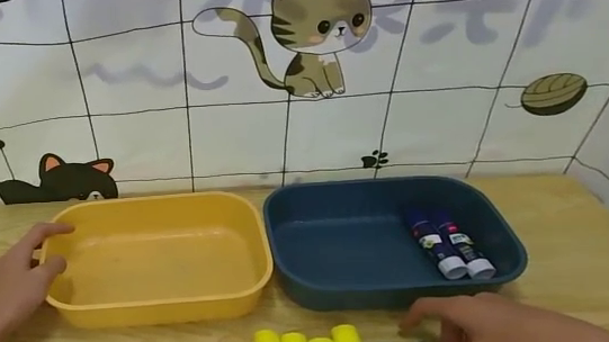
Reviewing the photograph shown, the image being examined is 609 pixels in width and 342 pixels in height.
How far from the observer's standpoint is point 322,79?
642 millimetres

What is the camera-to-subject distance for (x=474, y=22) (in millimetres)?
641

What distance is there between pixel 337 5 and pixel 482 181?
0.369 metres

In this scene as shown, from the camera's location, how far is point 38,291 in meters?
0.474

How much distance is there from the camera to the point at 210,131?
2.168 ft

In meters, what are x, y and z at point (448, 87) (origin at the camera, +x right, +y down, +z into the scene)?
(0.158, -0.108, 0.688)

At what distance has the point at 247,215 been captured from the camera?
64.0 centimetres

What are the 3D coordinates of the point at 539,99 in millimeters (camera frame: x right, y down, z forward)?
(259, -93, 716)

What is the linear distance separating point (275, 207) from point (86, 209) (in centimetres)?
22.9

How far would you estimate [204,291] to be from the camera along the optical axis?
23.14 inches

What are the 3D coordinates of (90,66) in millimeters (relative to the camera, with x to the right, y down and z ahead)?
(-229, -128, 551)

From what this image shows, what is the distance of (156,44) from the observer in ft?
1.835

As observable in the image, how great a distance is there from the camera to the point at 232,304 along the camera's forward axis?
534 millimetres

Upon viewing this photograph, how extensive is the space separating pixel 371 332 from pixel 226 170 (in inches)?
10.72

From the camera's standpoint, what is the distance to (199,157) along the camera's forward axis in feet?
2.245

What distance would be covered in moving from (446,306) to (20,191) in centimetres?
51.6
